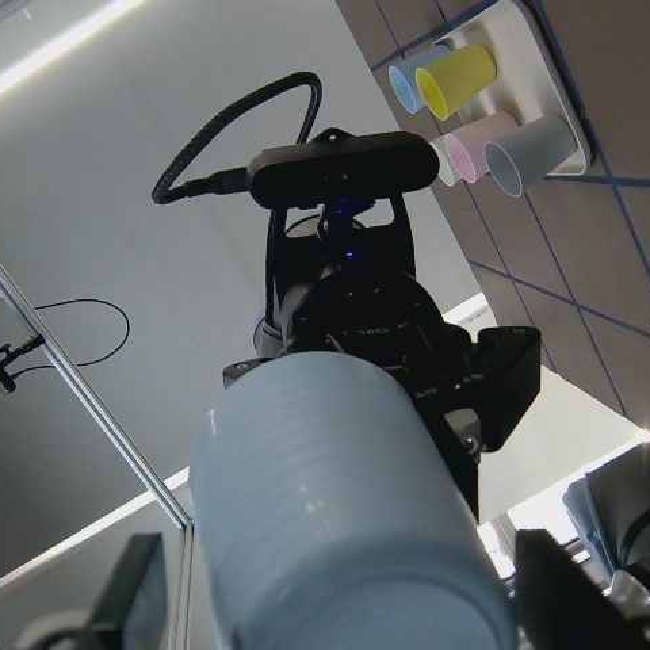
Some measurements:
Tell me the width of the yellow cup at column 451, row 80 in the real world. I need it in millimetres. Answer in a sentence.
Side to side, the width of the yellow cup at column 451, row 80 is about 63 mm.
